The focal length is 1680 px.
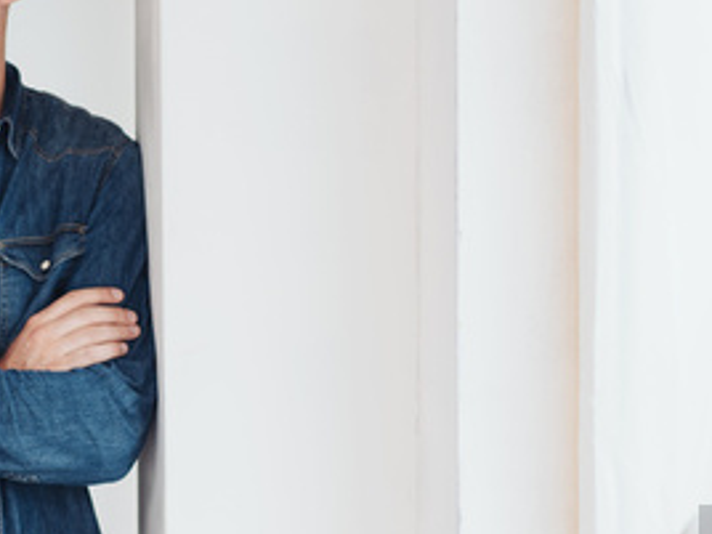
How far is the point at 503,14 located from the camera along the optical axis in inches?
51.8

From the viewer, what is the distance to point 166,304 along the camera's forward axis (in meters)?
1.49

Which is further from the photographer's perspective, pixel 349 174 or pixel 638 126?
pixel 349 174

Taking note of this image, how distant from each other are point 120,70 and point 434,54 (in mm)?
2178

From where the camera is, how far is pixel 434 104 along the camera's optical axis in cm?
141

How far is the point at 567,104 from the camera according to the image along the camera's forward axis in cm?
132

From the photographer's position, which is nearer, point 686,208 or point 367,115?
point 686,208

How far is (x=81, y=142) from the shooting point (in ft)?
5.39

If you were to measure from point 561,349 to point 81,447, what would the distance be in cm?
46

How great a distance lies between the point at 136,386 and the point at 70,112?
0.31 meters

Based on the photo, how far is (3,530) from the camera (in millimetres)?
1581

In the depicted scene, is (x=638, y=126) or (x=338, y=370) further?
(x=338, y=370)

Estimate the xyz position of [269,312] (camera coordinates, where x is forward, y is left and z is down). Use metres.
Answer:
(1.50, 0.08, 0.04)

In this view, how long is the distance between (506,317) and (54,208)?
0.50 metres

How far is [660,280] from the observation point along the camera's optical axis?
125 cm

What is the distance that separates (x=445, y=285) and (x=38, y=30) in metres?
2.22

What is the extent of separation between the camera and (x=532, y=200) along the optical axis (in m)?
1.33

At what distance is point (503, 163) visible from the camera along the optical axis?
4.35ft

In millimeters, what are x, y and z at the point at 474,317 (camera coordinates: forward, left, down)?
(1334, -93, 39)

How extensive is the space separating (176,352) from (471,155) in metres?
0.35

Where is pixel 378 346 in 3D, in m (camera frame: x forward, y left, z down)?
(1.51, -0.02, 0.07)
